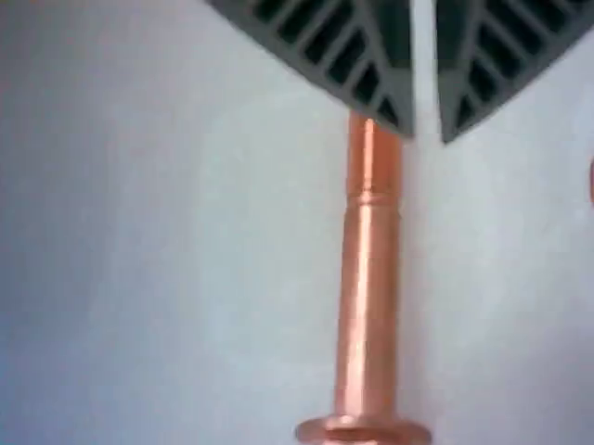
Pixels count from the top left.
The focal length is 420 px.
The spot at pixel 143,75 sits 15.8 cm from the camera.
